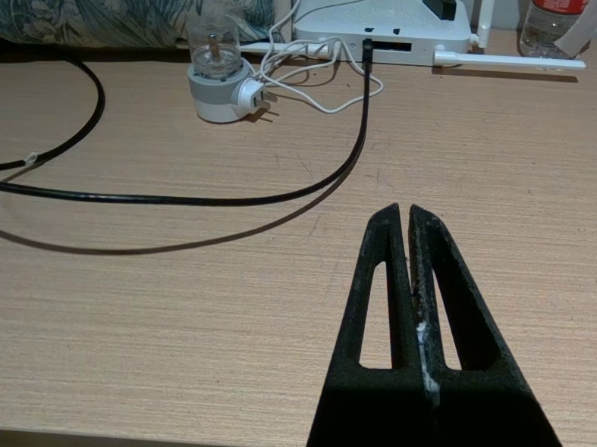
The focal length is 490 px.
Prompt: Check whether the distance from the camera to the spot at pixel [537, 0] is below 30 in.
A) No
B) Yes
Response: B)

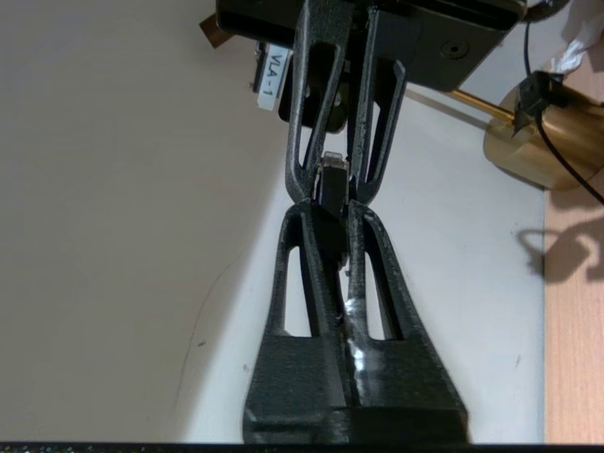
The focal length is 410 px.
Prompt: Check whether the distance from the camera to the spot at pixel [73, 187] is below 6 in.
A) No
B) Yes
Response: A)

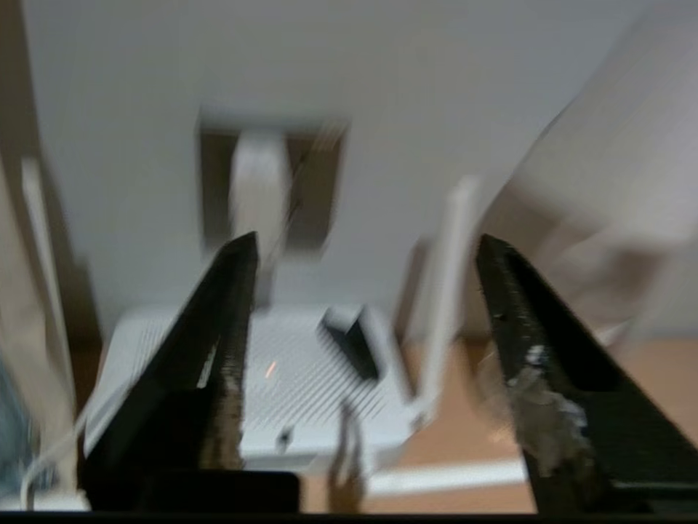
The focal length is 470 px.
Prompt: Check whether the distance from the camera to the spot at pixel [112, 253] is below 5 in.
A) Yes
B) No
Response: B)

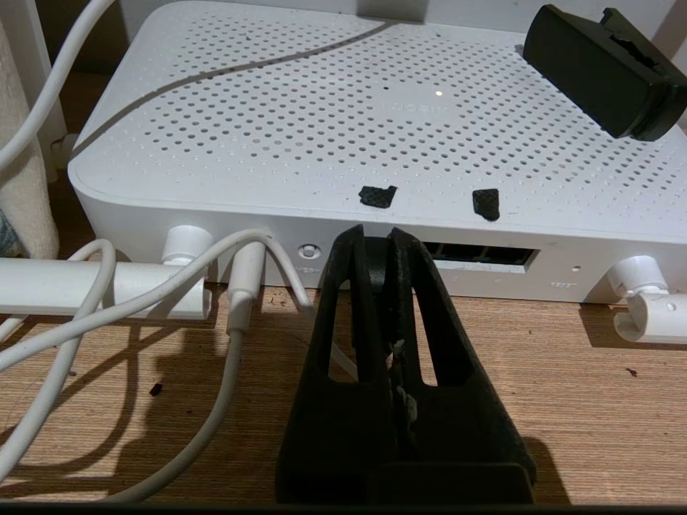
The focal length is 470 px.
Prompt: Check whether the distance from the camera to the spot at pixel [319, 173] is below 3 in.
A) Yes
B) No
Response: B)

